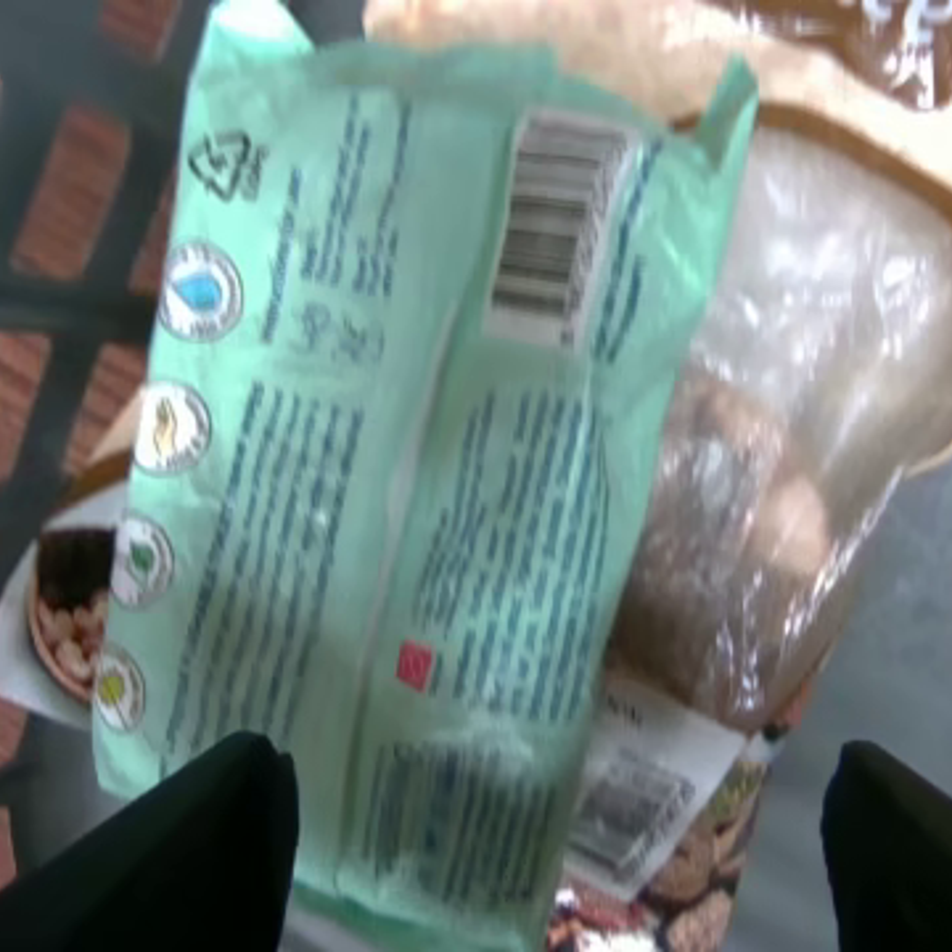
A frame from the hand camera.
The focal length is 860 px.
Is advancing the gripper 2 inches enough to take its fingertips past the mint-green plastic wipes pack? Reply YES or NO.
=> YES
Would advancing the gripper 3 inches along its pointing direction carry the fingertips beyond the point level with the barcode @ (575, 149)? Reply YES or NO.
=> YES
Determine whether the gripper fingers lie to the left or right of the mint-green plastic wipes pack in image coordinates.
=> right
